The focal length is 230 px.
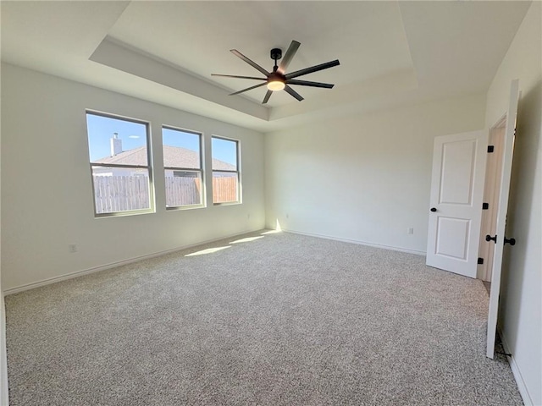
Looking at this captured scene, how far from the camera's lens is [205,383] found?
60.0 inches

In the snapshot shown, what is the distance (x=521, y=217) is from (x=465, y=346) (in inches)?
43.0

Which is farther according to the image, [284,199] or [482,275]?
[284,199]

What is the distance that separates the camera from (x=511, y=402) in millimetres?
1384

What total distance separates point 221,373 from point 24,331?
1.91m

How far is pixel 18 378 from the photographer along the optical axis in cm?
156

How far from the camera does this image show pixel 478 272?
3.14 m

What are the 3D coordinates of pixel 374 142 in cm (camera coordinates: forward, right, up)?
(452, 203, 119)

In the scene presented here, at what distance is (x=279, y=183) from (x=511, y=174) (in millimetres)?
4501

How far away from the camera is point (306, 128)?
547 cm

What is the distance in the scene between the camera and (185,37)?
2.63 metres

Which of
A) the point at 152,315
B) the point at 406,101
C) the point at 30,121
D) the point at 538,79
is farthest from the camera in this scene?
the point at 406,101

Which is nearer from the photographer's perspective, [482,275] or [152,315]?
[152,315]

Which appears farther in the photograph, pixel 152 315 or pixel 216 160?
pixel 216 160

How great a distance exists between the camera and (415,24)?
2018 mm

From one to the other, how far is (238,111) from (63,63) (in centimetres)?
253

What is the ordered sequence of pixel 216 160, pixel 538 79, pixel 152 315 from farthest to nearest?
pixel 216 160, pixel 152 315, pixel 538 79

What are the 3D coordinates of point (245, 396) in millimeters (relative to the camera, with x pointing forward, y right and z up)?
(1430, -160, -1198)

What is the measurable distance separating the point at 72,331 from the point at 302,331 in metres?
2.06

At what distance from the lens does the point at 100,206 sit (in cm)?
352

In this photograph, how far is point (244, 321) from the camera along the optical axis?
220cm

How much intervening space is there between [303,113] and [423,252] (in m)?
3.41

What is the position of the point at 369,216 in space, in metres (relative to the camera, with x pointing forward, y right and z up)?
(4.70, 2.01, -0.28)
